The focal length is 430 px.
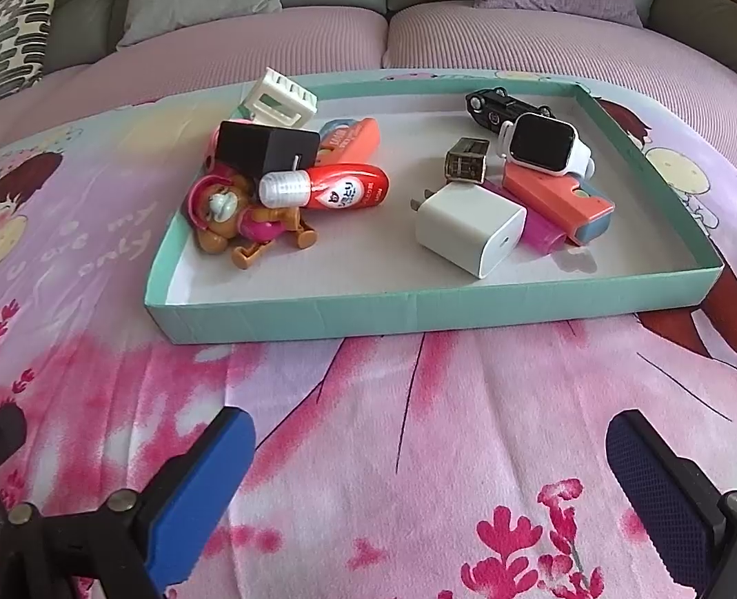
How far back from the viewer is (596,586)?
0.11m

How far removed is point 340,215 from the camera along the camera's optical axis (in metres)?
0.25

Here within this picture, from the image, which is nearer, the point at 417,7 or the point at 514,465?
the point at 514,465

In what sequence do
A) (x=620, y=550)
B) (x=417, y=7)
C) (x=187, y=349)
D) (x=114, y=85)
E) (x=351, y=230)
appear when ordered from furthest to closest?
(x=417, y=7), (x=114, y=85), (x=351, y=230), (x=187, y=349), (x=620, y=550)

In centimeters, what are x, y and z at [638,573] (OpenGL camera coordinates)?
(9.2, -10.1, -10.6)

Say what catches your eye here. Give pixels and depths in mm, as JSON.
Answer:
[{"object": "white charger", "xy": [467, 226], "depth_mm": 195}, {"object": "red bottle", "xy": [336, 191], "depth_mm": 223}, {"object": "pink toy dog", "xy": [234, 221], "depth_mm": 224}, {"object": "black toy car", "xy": [498, 105], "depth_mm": 287}, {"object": "shallow teal tray", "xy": [433, 308], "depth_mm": 177}, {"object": "coral-coloured case", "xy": [556, 200], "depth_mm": 215}]

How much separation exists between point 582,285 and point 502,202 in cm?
6.3

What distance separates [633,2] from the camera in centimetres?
65.3

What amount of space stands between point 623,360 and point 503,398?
0.208 ft

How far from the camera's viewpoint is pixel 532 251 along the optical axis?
0.22 m

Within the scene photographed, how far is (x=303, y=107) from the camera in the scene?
0.979 ft

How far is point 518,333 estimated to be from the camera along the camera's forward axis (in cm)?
18.7

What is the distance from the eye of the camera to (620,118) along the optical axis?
31.2 centimetres

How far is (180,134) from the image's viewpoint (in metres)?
0.35

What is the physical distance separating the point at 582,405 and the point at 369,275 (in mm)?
120

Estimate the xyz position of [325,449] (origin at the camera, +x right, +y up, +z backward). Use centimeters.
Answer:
(-1.8, -5.8, -15.8)

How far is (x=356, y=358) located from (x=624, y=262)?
0.513 feet

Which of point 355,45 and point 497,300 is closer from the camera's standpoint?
point 497,300
